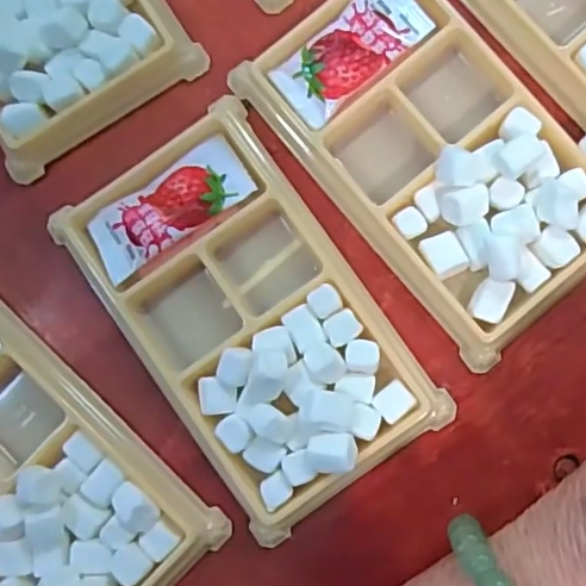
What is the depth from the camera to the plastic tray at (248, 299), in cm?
22.8
